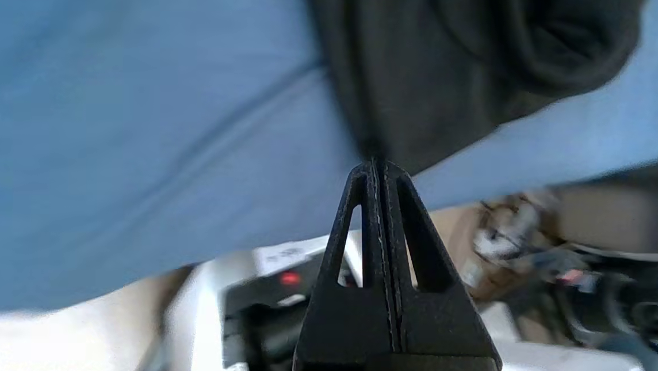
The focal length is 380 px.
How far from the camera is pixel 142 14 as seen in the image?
0.282 m

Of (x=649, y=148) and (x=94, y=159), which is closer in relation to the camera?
(x=94, y=159)

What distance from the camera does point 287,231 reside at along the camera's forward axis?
1.222 ft

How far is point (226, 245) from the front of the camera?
346mm

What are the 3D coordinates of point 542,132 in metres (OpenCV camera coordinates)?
(0.316, -0.078, 0.538)

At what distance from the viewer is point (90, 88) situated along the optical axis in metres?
0.273

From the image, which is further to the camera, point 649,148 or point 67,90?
point 649,148

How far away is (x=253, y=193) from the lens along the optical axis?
34.7 cm

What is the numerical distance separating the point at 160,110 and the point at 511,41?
33.3 centimetres

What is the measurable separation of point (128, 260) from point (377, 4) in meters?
0.315

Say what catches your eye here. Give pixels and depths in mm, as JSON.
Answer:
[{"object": "garment", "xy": [465, 49], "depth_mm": 410}]

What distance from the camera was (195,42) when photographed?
0.303m

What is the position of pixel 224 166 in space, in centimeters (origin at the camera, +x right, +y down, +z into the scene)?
(-9.0, -1.6, 32.8)

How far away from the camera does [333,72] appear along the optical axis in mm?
350

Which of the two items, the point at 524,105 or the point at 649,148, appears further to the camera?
the point at 649,148

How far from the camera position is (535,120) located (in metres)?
0.525

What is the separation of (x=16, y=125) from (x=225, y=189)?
0.147 m

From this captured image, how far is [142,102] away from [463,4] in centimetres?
33.2
